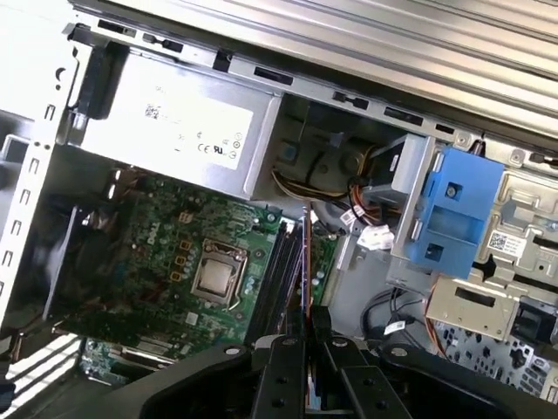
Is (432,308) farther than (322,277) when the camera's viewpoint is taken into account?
No

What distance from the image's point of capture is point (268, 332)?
38.6 centimetres

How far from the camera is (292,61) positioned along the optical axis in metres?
0.23

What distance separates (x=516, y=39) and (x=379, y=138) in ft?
0.65

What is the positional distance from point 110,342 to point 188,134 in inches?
8.57

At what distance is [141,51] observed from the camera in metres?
0.24

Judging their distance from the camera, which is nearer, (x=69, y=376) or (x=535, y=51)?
(x=535, y=51)

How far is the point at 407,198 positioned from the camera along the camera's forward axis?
0.24 metres

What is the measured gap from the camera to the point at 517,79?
0.878 ft

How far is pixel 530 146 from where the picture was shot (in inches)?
9.01

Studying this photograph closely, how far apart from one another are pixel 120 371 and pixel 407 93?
0.41 meters

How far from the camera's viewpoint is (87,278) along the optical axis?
0.30 meters

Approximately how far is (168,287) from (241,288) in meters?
0.09

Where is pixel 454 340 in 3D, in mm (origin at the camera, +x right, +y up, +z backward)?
(189, -138, -368)

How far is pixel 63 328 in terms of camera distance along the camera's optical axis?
1.077 feet

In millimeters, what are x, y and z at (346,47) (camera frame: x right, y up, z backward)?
(77, 190, -393)

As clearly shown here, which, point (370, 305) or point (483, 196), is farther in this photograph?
point (370, 305)
